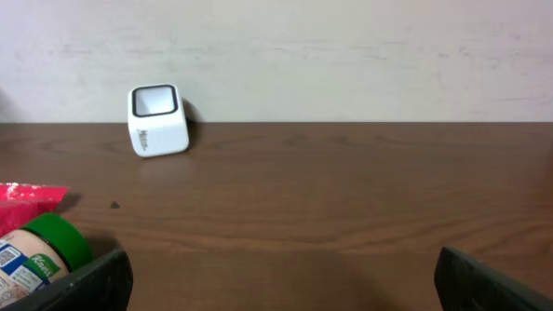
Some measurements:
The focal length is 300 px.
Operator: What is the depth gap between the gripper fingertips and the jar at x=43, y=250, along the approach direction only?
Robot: About 11.9 centimeters, forward only.
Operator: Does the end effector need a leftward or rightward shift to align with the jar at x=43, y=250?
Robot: From what I can see, left.
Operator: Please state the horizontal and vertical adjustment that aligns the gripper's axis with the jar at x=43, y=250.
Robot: Move 19.2 centimeters to the left and 9.2 centimeters down.
